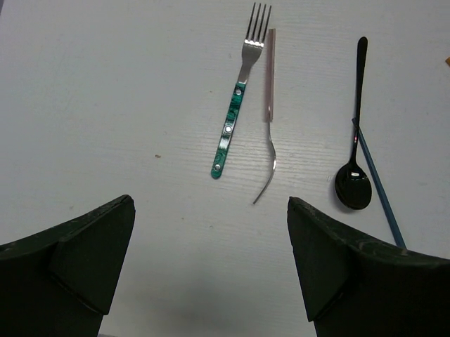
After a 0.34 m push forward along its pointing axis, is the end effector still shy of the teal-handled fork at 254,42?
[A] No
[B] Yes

A

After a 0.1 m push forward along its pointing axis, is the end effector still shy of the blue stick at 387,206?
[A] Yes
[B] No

B

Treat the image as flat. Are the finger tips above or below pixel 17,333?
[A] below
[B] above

B

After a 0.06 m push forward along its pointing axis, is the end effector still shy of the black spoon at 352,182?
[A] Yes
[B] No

A

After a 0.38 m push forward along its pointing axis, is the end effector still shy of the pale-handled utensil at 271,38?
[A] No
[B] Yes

A

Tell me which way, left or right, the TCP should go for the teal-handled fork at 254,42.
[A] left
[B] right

B

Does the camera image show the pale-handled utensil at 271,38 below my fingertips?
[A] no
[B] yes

A

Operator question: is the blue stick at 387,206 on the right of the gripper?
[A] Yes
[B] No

A

